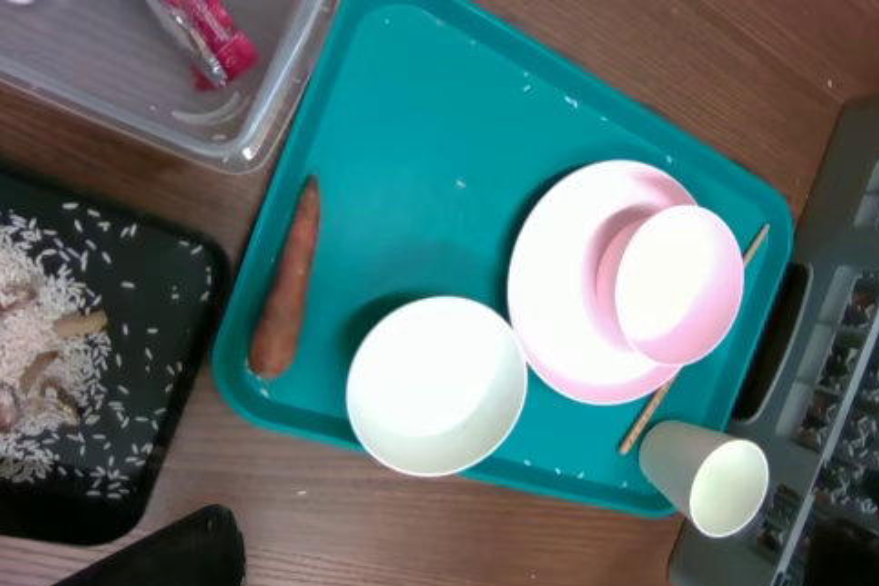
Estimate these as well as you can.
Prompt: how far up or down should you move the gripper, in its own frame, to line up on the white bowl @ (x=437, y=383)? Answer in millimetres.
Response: 140 mm down.

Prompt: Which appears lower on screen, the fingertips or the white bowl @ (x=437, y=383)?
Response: The fingertips.

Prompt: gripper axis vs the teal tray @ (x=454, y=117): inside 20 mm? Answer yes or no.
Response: No.

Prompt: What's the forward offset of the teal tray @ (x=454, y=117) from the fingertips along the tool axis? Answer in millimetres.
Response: 351 mm.

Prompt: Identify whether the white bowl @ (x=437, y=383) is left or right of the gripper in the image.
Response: Left.

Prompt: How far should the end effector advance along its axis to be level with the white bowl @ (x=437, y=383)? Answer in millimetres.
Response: 279 mm.

